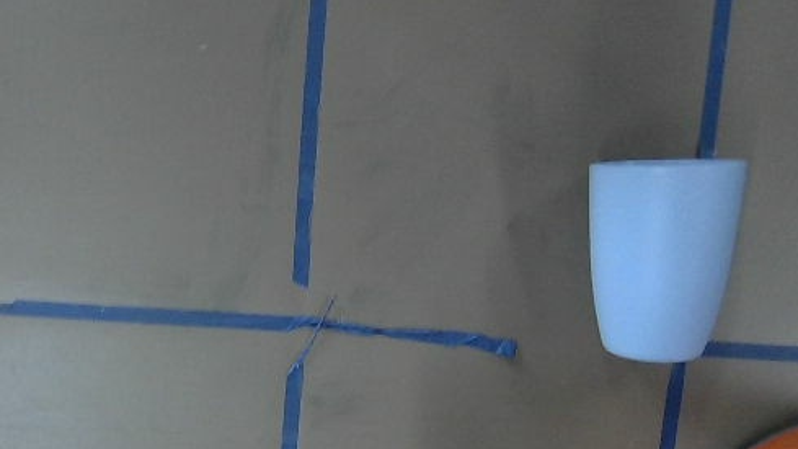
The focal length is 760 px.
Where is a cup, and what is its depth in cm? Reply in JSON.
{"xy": [663, 216], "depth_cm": 39.1}
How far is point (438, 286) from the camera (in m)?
0.462
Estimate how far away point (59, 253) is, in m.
0.458
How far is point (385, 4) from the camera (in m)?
0.438
